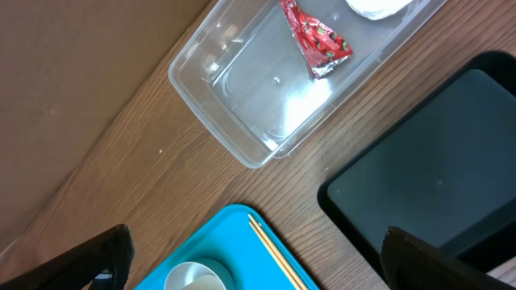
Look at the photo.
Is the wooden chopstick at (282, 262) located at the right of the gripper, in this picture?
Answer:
yep
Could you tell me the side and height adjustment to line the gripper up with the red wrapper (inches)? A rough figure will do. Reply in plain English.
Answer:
Translate 4 inches to the right and 2 inches up.
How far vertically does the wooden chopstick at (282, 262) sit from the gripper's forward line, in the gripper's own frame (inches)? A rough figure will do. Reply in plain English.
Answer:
Offset is 10 inches down.
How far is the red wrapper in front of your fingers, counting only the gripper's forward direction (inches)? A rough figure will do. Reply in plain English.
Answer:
That'd be 12 inches.
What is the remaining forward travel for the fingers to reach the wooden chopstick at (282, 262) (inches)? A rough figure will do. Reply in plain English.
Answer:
Close to 9 inches.
